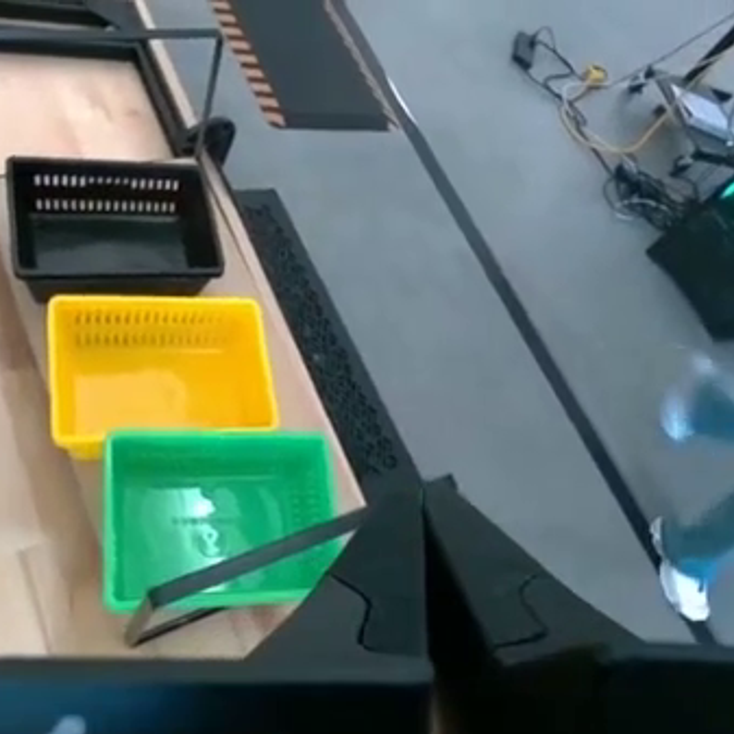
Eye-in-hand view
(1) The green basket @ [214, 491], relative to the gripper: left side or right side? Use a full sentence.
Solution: Relative to the gripper, the green basket @ [214, 491] is on the left.
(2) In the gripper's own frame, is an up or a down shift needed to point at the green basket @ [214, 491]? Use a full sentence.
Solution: In the gripper's own frame, the vertical direction toward the green basket @ [214, 491] is down.
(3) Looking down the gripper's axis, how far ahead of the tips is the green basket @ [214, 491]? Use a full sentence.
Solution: The forward distance from the fingertips along the tool axis to the green basket @ [214, 491] is 38.3 centimeters.
